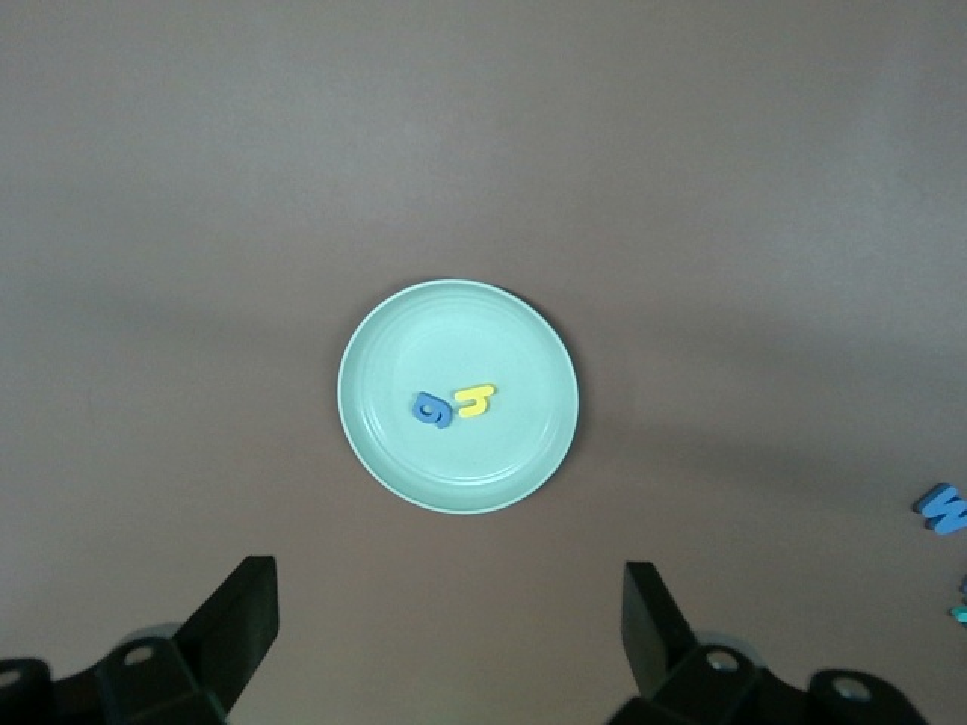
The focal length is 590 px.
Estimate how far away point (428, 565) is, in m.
0.548
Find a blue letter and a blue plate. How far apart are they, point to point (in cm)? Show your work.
Blue letter: at (434, 411), depth ≈ 49.9 cm
Blue plate: at (458, 384), depth ≈ 49.8 cm
Gap across the image ≈ 3.1 cm
Depth gap = 49.9 - 49.8 = 0.1 cm
Total distance = √(gap across the image² + depth gap²) = √(3.1² + 0.1²) = 3.1 cm
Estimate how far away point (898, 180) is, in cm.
43.0
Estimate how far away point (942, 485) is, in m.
0.478
